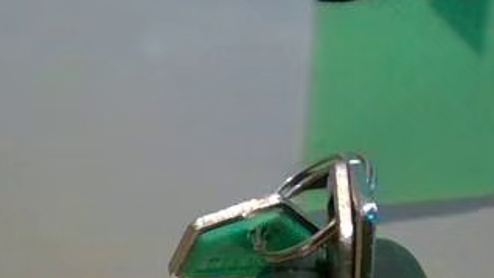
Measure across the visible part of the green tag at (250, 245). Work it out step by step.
Real size ≈ 2.1 cm
Edges: (179, 271), (311, 225)
Size in the image = √((311 − 179)² + (271 − 225)²) = 140 px
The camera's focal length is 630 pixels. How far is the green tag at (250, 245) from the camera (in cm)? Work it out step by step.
Depth = focal length × real size ÷ size in the image = 630 × 2.1 ÷ 140 = 9.4 cm
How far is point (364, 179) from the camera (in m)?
0.08
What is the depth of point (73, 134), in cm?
40.0
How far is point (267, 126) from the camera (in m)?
0.42
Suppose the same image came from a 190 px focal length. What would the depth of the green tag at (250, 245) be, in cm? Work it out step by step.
Depth = focal length × real size ÷ size in the image = 190 × 2.1 ÷ 140 = 2.9 cm
